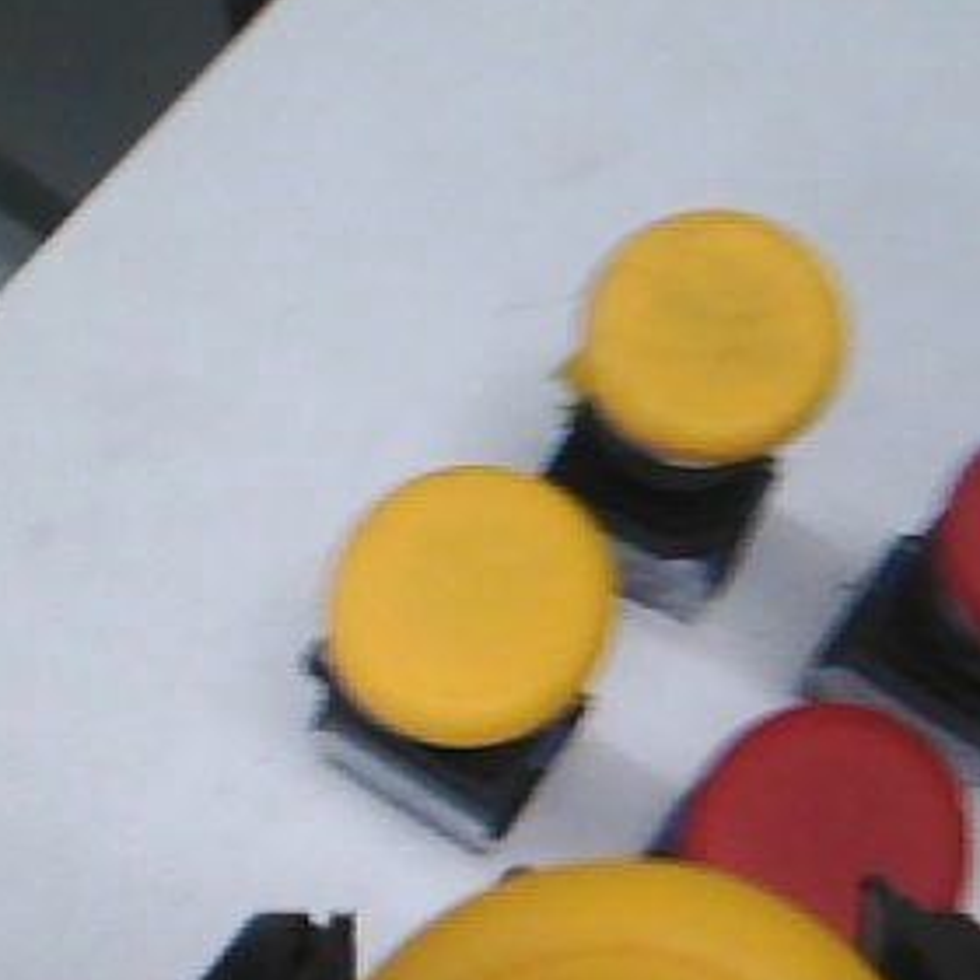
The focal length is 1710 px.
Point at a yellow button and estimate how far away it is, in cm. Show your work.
Pixel: (474, 586)
Edge pixels: (335, 584), (608, 630)
Span in pixels = √((608 − 335)² + (630 − 584)²) = 277 px
Actual span ≈ 3.6 cm
Distance = focal length × actual span ÷ span in pixels = 1710 × 3.6 ÷ 277 = 22.2 cm
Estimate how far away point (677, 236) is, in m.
0.240
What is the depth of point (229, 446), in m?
0.305
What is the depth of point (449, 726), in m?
0.218
